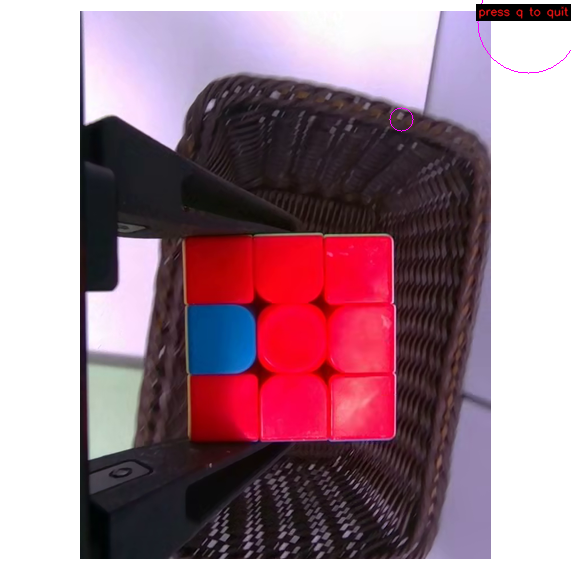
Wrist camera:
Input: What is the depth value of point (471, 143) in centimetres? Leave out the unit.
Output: 24
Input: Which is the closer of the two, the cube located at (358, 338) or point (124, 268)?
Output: cube located at (358, 338)
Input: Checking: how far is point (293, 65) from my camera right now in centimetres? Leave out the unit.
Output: 33
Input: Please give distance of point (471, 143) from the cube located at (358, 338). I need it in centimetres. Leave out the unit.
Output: 20
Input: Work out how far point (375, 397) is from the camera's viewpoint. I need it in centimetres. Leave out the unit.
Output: 10
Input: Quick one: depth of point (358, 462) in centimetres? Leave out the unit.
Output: 31
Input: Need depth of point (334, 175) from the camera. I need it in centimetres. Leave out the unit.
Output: 30
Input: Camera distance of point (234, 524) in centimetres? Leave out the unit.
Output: 24
